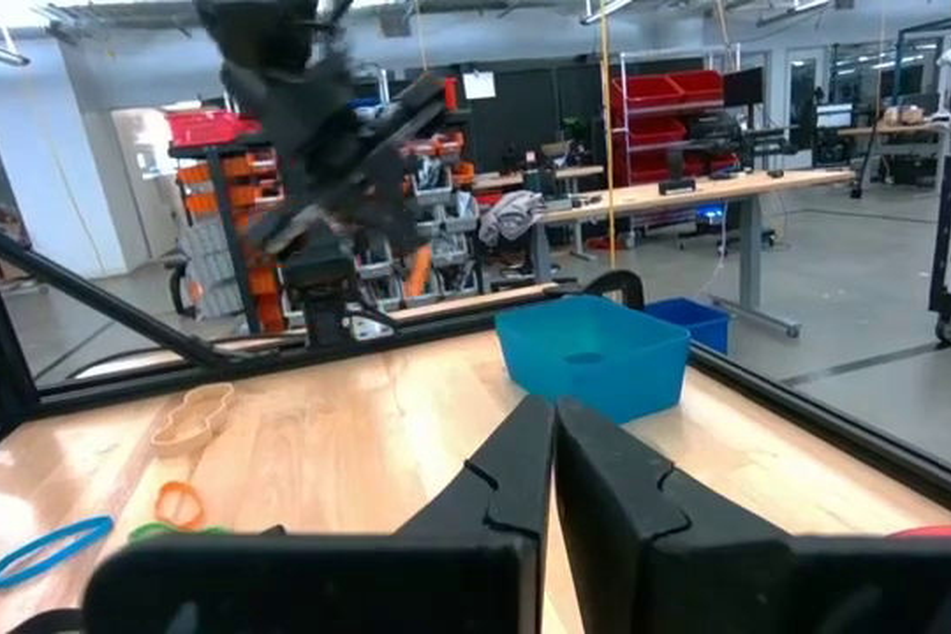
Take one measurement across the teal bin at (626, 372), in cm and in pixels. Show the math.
True span ≈ 19.9 cm
Opposite edges: (495, 321), (682, 385)
Span in pixels = √((682 − 495)² + (385 − 321)²) = 198 px
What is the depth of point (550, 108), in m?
4.219
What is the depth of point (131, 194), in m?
4.861
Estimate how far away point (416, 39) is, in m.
4.588
